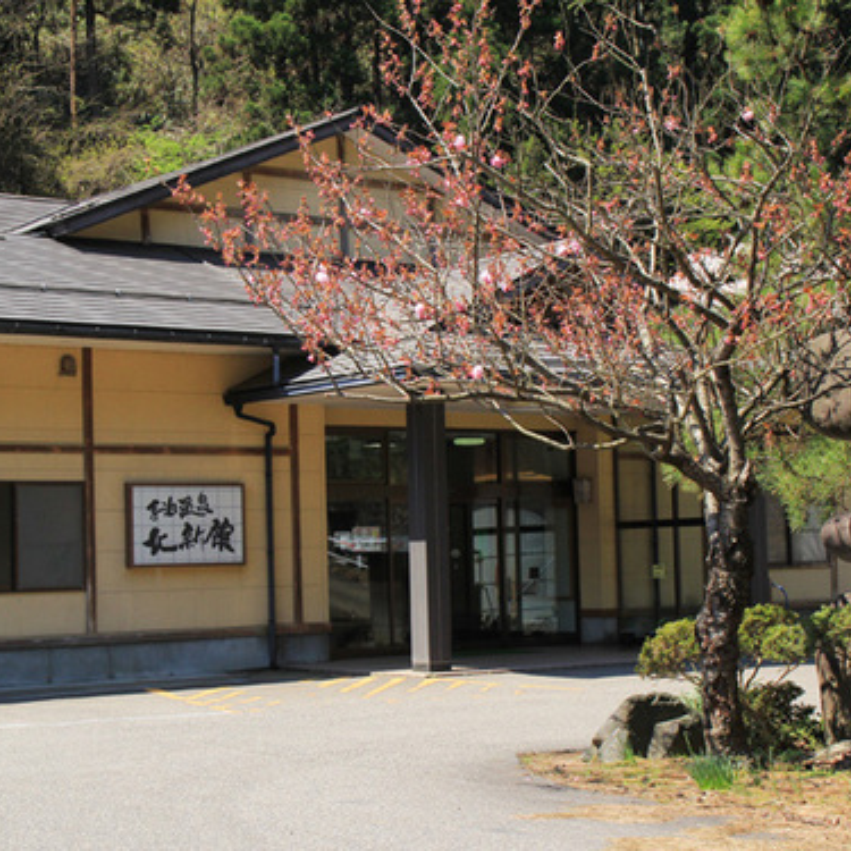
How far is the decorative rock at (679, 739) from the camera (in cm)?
885.5
